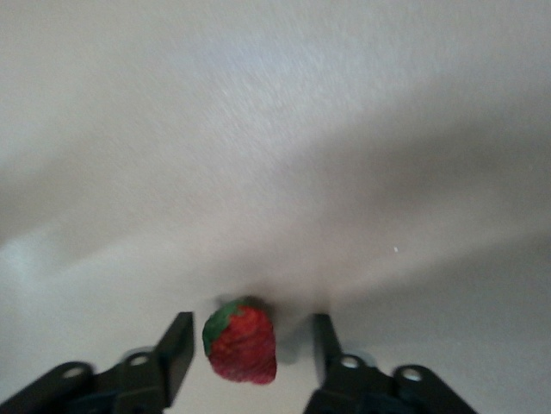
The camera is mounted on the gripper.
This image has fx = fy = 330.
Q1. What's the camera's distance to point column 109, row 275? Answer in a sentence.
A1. The depth of point column 109, row 275 is 19.6 cm.

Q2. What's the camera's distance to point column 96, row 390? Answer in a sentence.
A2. The depth of point column 96, row 390 is 10.6 cm.

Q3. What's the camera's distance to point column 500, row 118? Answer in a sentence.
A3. The depth of point column 500, row 118 is 12.0 cm.

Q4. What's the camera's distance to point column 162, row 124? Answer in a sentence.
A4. The depth of point column 162, row 124 is 16.2 cm.

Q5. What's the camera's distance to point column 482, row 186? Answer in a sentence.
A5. The depth of point column 482, row 186 is 12.7 cm.

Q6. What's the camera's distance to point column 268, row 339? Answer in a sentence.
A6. The depth of point column 268, row 339 is 15.0 cm.

